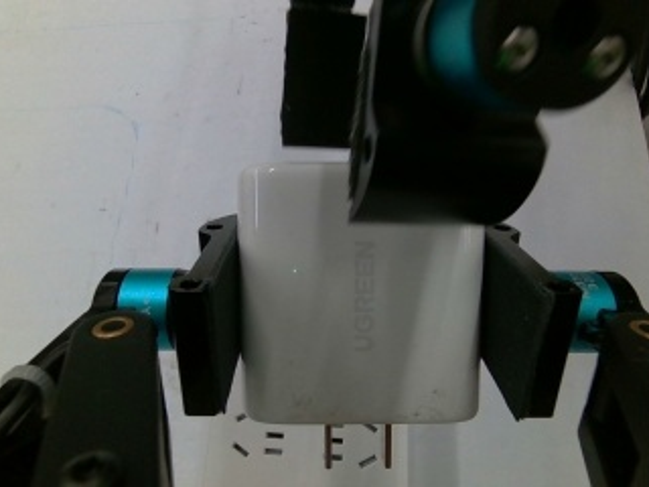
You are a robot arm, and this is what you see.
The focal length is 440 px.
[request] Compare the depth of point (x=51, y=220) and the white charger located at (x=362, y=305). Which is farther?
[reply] Point (x=51, y=220), it's more distant.
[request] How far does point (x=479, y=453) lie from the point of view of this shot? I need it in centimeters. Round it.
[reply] Close to 20 centimeters.
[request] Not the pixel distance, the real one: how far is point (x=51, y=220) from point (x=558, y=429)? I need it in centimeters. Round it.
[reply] They're about 30 centimeters apart.
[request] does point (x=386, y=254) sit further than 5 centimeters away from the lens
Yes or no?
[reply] yes
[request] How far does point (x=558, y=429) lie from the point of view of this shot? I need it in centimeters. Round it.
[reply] Close to 20 centimeters.
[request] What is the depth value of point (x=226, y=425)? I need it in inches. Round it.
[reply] 7 inches from the camera.
